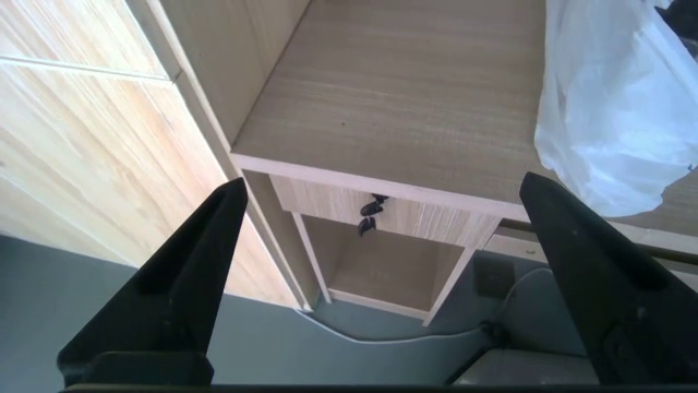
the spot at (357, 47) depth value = 50.8cm.
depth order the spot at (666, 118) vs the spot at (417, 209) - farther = The spot at (417, 209).
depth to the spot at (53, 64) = 32.9cm.
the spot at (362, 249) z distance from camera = 99.5cm.
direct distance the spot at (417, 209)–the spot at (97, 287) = 111.7cm.
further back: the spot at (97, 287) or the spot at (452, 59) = The spot at (97, 287).
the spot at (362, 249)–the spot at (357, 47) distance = 60.1cm.
